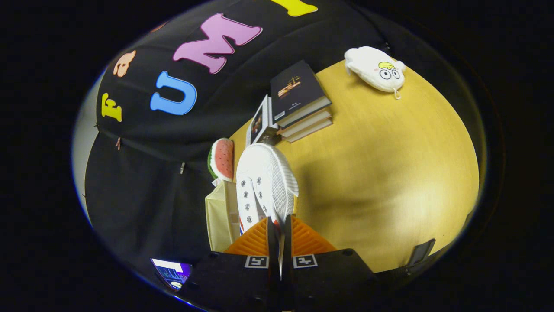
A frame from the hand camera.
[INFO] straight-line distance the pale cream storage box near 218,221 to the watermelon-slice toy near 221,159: 35.4cm
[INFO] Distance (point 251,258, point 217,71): 76.9cm
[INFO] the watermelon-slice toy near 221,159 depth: 67.7cm
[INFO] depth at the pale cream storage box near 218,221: 45.4cm
